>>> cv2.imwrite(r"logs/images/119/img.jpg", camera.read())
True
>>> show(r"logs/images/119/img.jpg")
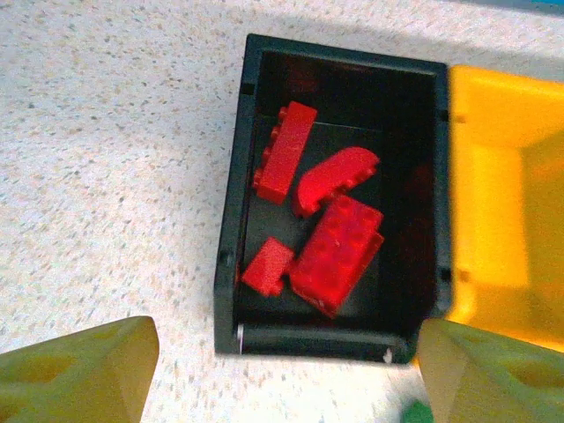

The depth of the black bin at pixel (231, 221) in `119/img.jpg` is 17 centimetres.
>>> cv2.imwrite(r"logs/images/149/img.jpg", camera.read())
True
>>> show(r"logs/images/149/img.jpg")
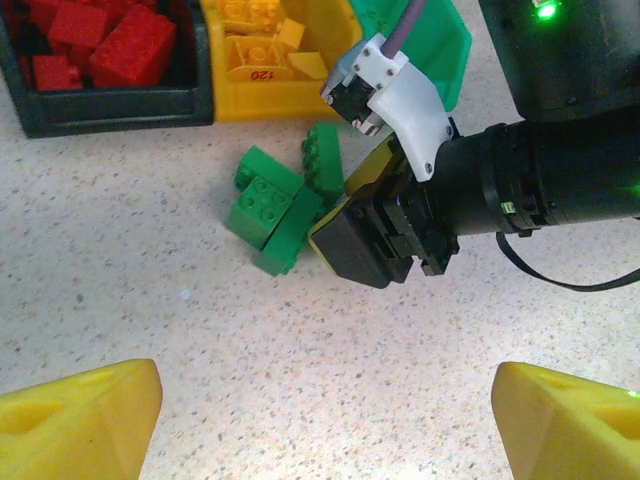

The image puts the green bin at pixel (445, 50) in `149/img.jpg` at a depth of 38 centimetres.
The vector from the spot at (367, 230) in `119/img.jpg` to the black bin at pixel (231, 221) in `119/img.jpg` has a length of 9 centimetres.
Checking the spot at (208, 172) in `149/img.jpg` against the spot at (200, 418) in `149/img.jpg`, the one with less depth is the spot at (200, 418) in `149/img.jpg`.
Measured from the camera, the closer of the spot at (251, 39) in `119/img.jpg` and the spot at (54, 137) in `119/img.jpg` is the spot at (251, 39) in `119/img.jpg`.
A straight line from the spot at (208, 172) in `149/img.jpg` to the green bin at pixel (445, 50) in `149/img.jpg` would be 26 centimetres long.
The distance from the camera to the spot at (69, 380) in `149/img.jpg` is 8 centimetres.
